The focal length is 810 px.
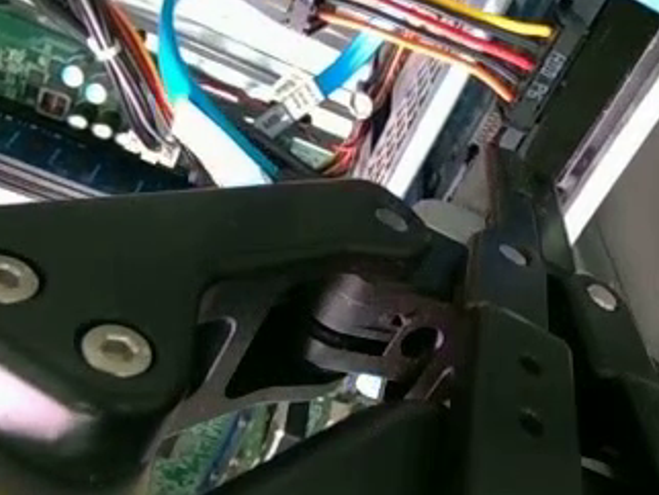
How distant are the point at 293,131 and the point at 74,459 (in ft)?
0.730

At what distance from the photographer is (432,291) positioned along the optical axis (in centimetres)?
11.3

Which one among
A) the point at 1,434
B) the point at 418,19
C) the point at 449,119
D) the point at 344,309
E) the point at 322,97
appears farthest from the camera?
the point at 322,97

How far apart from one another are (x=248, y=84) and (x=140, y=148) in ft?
0.157

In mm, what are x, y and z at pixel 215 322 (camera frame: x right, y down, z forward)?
(-13, 9, 97)

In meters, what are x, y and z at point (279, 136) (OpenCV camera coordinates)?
(-0.016, -0.038, 0.281)

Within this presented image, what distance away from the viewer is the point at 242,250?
94 millimetres

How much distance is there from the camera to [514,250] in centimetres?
12.2

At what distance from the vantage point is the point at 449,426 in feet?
0.275

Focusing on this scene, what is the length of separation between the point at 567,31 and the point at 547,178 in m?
0.029

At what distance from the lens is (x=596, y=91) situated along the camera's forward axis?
16.4cm

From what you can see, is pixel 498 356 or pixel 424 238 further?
pixel 424 238

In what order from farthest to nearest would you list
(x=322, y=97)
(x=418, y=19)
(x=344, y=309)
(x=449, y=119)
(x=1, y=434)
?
(x=322, y=97)
(x=449, y=119)
(x=418, y=19)
(x=344, y=309)
(x=1, y=434)

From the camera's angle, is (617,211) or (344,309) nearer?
(344,309)

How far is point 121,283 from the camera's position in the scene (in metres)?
0.081

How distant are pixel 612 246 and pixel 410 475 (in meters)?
0.230

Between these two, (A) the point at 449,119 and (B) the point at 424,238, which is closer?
(B) the point at 424,238

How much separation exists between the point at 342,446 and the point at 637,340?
56mm

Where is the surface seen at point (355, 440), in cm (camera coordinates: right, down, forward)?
(0.3, 1.9, 8.1)

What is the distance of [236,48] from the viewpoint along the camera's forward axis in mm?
321

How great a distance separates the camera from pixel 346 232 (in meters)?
0.105

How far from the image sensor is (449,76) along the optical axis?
0.172 meters

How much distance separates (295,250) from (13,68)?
0.257 meters
